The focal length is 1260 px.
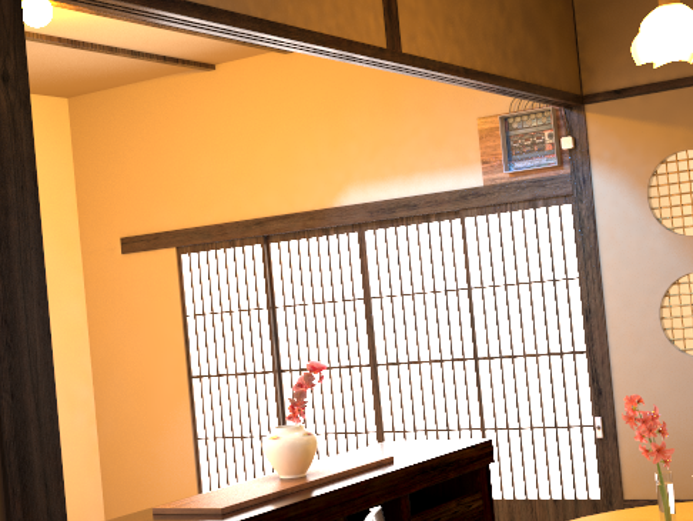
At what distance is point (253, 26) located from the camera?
13.2 ft

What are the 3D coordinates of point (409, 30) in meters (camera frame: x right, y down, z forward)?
(0.25, -0.90, 4.93)

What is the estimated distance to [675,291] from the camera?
762cm

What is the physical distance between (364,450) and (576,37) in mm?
2611

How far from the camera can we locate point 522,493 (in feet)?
28.1

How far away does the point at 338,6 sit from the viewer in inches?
177

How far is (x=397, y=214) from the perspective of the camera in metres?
7.00

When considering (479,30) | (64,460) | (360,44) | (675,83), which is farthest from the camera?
(64,460)

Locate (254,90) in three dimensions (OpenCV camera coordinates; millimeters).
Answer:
(-544, -1006, 7511)

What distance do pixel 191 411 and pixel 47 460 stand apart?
474 centimetres

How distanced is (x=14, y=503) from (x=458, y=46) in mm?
2967

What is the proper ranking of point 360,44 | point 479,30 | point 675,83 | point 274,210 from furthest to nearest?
point 274,210, point 675,83, point 479,30, point 360,44

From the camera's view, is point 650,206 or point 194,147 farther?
point 194,147

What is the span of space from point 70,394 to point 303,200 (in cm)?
206

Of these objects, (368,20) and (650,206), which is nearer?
(368,20)

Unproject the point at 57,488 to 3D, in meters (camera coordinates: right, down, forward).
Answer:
(-0.71, 0.56, 3.14)

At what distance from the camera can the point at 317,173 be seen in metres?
7.29

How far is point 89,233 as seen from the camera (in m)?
8.24

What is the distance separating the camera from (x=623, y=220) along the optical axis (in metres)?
6.30

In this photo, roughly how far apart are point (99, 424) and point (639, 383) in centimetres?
367

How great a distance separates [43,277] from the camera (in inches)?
125

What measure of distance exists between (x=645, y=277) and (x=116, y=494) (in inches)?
150

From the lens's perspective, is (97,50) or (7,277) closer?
(7,277)
